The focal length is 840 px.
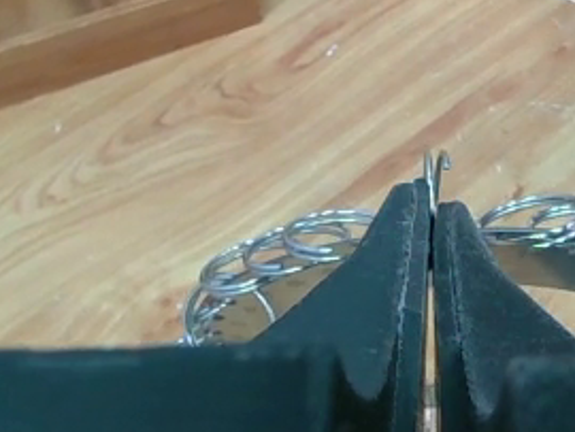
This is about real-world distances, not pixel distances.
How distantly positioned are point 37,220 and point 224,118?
0.114 metres

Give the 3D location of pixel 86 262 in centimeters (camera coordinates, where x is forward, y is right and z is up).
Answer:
(46.9, -10.4, -2.3)

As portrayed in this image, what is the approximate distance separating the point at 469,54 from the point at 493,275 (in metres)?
0.423

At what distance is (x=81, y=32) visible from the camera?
48.1 cm

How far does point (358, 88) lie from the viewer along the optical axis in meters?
0.498

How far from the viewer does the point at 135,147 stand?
495 mm

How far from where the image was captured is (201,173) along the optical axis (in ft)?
1.589

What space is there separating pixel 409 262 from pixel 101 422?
0.248ft

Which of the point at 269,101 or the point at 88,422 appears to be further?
the point at 269,101

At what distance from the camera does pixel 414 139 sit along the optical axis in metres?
0.480

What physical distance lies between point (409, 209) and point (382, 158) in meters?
0.349

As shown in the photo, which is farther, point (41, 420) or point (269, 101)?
point (269, 101)

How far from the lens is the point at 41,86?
1.671 ft

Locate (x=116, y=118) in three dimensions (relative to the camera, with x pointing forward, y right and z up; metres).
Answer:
(0.505, -0.098, 0.058)

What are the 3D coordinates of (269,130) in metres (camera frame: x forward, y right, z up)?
(0.492, -0.010, 0.050)

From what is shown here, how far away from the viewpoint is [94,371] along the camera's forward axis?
3.7 centimetres

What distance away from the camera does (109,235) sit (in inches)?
18.66

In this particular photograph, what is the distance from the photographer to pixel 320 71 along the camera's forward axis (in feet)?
1.661

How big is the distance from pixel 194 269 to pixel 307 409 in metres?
0.426

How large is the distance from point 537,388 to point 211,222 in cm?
44.0
